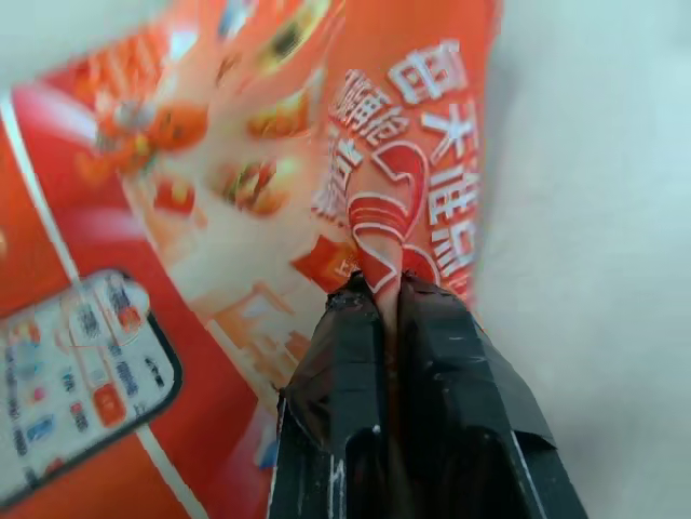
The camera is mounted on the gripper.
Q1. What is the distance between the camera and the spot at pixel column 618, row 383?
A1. 9.0 cm.

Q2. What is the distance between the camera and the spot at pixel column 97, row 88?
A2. 15.3 cm.

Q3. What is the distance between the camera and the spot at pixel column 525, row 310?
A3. 10.1 cm.

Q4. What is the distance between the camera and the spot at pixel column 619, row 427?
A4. 8.5 cm.

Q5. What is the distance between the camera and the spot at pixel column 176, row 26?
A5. 16.1 cm.

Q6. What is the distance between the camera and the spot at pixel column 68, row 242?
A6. 12.4 cm.

